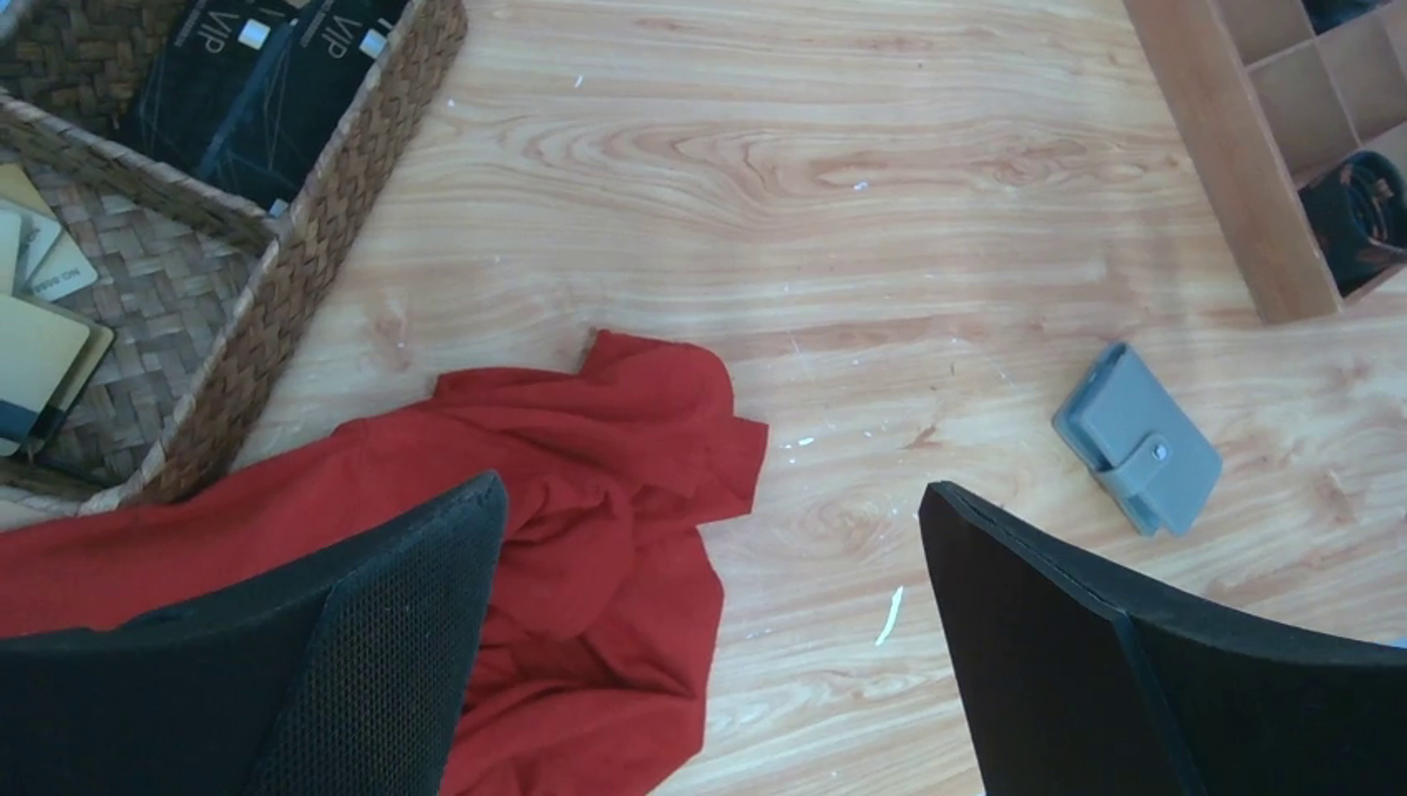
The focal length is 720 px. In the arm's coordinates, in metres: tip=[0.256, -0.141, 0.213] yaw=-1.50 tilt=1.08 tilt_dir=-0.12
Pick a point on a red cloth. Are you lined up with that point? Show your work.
Red cloth: pixel (705, 498)
Going straight down, the gripper lands at: (588, 509)
Gap right in the picture ≈ 0.062 m
Gap up in the picture ≈ 0.008 m
Picture right, in the arm's axes = (cos(yaw), sin(yaw)) = (cos(-1.50), sin(-1.50)) = (0.071, -0.997)
Picture up, in the arm's axes = (-sin(yaw), cos(yaw)) = (0.997, 0.071)
Move = gap right · picture right + gap up · picture up = 0.062 · (0.071, -0.997) + 0.008 · (0.997, 0.071) = (0.012, -0.061) m
Goal = tip + move = (0.256, -0.141) + (0.012, -0.061) = (0.268, -0.202) m
Length of the move = √(0.012² + (-0.061)²) = 0.062 m
Lined up (within 0.02 m)? 0.062 ≥ 0.02, so no
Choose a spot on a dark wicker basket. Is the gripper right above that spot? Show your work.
Dark wicker basket: pixel (316, 249)
Going straight down, the gripper lands at: (588, 509)
Gap right in the picture ≈ -0.111 m
Gap up in the picture ≈ 0.095 m
Picture right, in the arm's axes = (cos(yaw), sin(yaw)) = (cos(-1.50), sin(-1.50)) = (0.071, -0.997)
Picture up, in the arm's axes = (-sin(yaw), cos(yaw)) = (0.997, 0.071)
Move = gap right · picture right + gap up · picture up = -0.111 · (0.071, -0.997) + 0.095 · (0.997, 0.071) = (0.087, 0.117) m
Goal = tip + move = (0.256, -0.141) + (0.087, 0.117) = (0.343, -0.024) m
Length of the move = √(0.087² + 0.117²) = 0.146 m
Lined up (within 0.02 m)? 0.146 ≥ 0.02, so no
